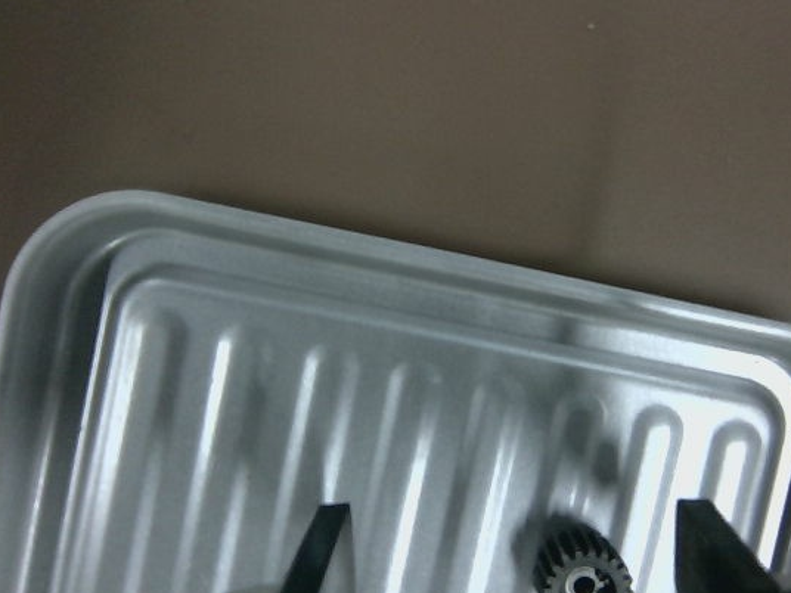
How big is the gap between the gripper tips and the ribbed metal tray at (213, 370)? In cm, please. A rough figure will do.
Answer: My estimate: 8 cm.
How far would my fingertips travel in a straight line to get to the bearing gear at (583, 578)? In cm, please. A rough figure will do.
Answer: Around 2 cm, I'd say.
